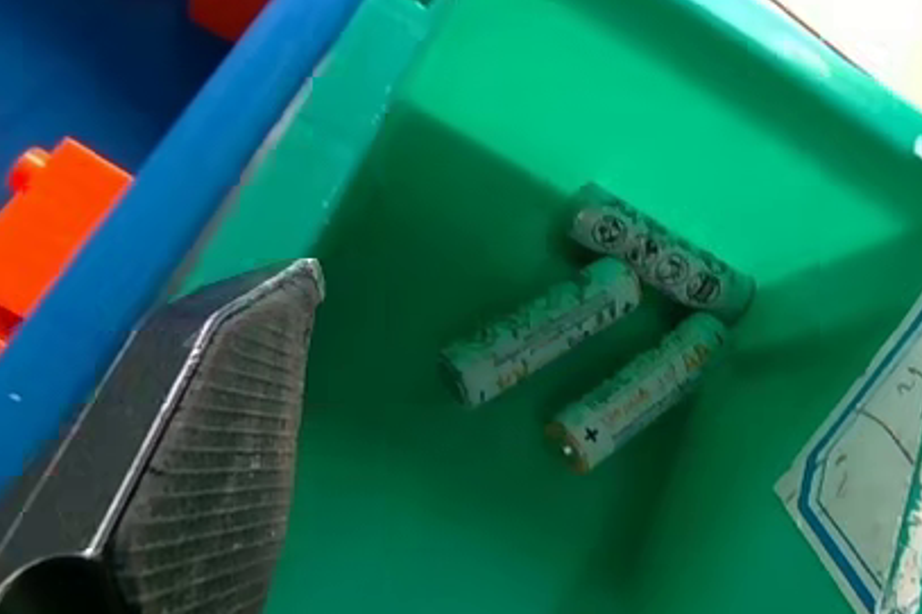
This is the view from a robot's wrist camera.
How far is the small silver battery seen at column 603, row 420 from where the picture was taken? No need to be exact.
20 centimetres.
